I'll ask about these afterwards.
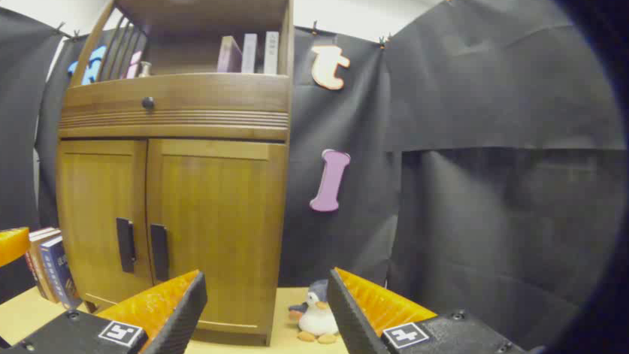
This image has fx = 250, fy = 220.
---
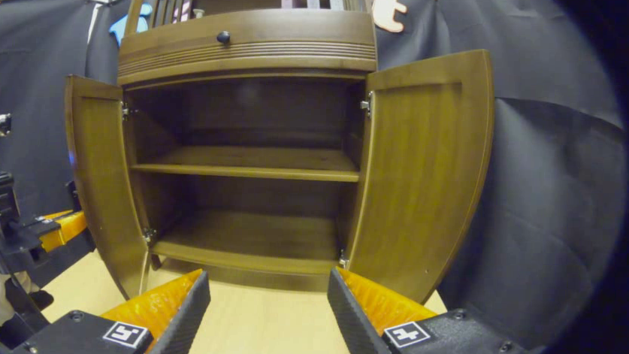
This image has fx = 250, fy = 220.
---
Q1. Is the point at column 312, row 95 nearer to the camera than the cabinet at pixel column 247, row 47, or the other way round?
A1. The cabinet at pixel column 247, row 47.

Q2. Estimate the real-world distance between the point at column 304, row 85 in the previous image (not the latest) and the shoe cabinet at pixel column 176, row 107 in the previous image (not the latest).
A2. 0.774 meters.

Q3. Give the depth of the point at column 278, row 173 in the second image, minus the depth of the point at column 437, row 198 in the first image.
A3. -0.402 meters.

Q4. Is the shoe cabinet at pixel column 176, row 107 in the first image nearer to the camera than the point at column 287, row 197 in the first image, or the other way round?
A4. The shoe cabinet at pixel column 176, row 107 in the first image.

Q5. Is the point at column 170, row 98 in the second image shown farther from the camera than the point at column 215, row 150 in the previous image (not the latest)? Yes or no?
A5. Yes.

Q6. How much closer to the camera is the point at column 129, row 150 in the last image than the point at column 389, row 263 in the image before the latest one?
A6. 0.707 meters.

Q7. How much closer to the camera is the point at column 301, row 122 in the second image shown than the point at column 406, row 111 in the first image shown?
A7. 0.350 meters.

